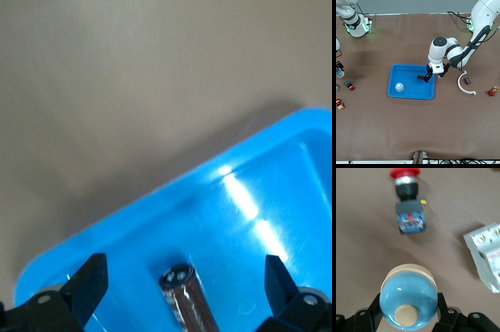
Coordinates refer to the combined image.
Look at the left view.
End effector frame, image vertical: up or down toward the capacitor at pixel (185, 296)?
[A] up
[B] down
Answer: B
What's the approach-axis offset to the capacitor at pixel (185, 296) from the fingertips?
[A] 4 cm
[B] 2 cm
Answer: B
